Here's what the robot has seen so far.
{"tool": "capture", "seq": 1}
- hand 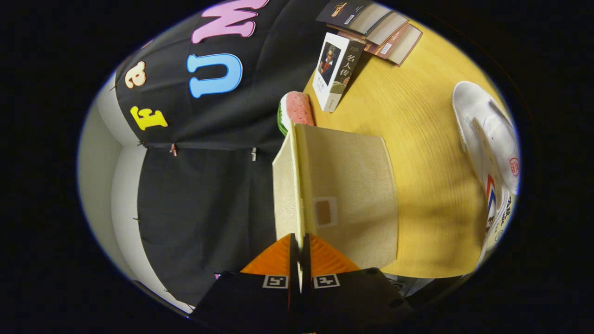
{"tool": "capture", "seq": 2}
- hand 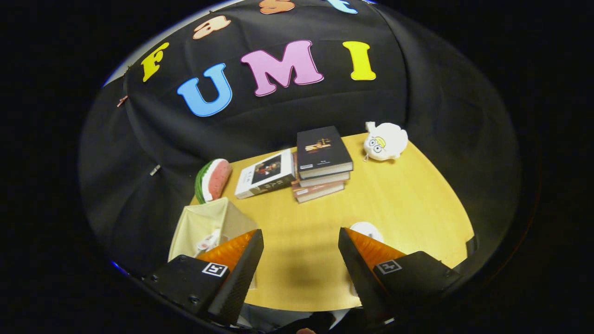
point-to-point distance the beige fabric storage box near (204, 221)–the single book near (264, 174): 30.1 cm.
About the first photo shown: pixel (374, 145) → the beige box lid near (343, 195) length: 11.8 cm.
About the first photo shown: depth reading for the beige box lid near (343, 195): 17.0 cm.
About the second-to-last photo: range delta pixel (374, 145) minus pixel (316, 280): 16.0 cm.
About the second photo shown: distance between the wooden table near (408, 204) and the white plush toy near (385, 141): 27.0 cm.
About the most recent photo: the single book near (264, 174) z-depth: 57.4 cm.
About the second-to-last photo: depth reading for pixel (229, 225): 95.8 cm.
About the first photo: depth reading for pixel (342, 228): 15.8 cm.
